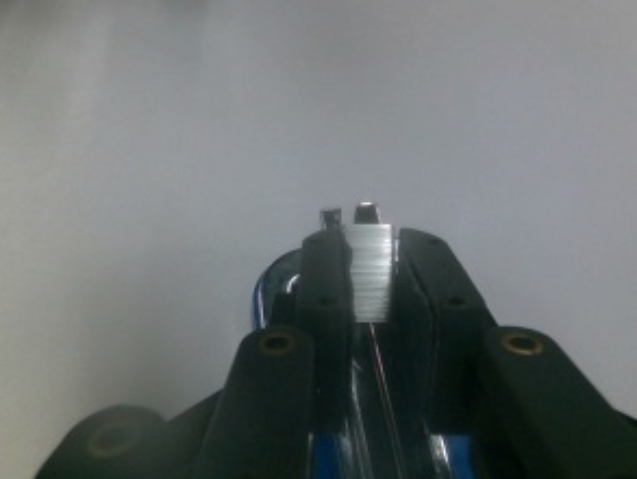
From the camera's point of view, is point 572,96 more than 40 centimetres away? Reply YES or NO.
NO
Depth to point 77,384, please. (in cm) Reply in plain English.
13.9 centimetres, roughly.
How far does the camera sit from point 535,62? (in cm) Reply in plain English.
The depth is 21.1 centimetres.
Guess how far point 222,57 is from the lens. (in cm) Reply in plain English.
Approximately 21.4 centimetres.
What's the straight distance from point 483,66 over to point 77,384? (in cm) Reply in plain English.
That's roughly 20.1 centimetres.
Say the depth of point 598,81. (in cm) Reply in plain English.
20.4 centimetres.
